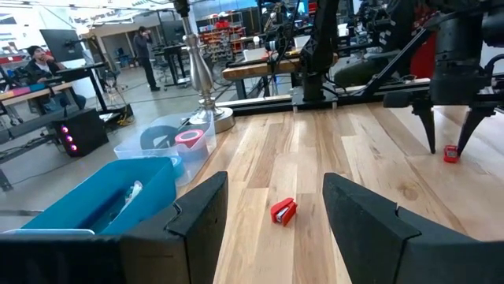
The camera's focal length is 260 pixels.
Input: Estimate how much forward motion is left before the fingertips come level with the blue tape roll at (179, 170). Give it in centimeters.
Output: 31.9cm in the pointing direction.
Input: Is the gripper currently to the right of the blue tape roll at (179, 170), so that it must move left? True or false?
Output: True
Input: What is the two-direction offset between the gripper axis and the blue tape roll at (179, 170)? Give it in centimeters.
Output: It's 14.6cm left and 14.6cm down.
